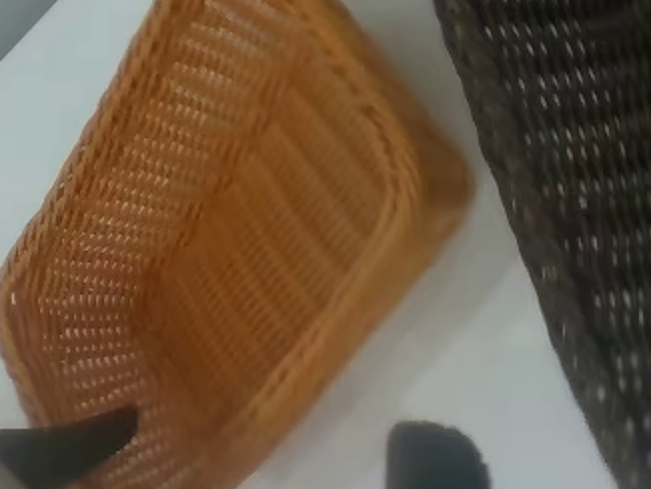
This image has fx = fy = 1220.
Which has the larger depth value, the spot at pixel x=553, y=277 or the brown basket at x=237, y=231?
I think the brown basket at x=237, y=231.
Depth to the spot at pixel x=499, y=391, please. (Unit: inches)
I'd say 22.2 in.
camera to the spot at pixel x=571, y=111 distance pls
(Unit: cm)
About 45.9 cm.
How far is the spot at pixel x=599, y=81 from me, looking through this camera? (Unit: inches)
Estimated at 18.7 in.
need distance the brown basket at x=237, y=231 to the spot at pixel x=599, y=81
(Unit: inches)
My estimate is 9.7 in.
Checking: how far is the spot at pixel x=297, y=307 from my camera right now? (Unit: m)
0.628 m.
